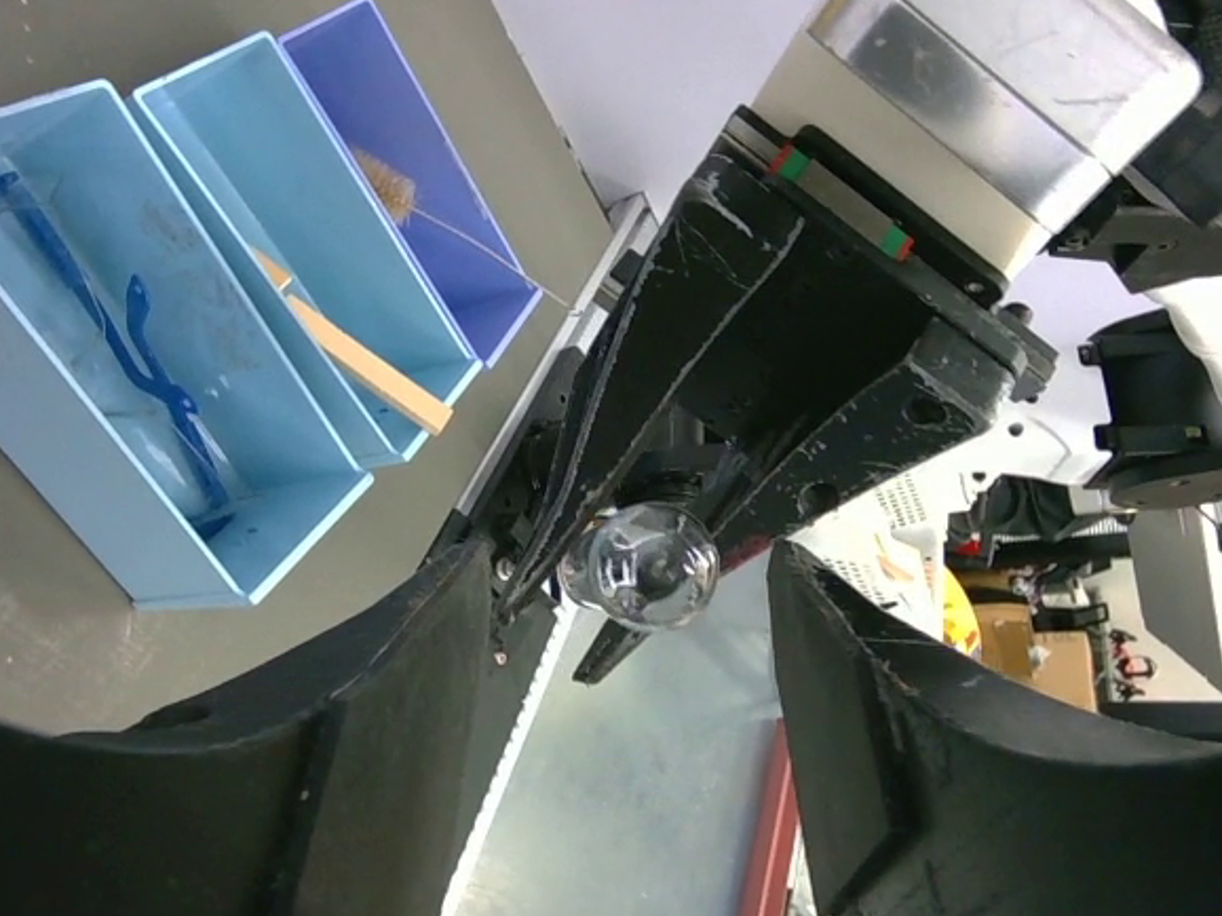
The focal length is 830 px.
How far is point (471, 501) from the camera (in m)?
0.50
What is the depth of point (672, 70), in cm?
66.2
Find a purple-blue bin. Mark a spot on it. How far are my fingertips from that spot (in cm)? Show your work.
Where the fingertips would meet: at (626, 561), depth ≈ 14.9 cm
Purple-blue bin: at (353, 68), depth ≈ 39.6 cm
Forward = object depth - fingertip depth = 39.6 - 14.9 = 24.7 cm
Right of the fingertips ≈ -13.0 cm
Down from the fingertips ≈ -20.6 cm
Straight-line distance = sqrt(forward^2 + right^2 + down^2) = sqrt(24.7^2 + (-13.0)^2 + (-20.6)^2) = 34.7 cm
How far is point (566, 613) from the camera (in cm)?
56.0
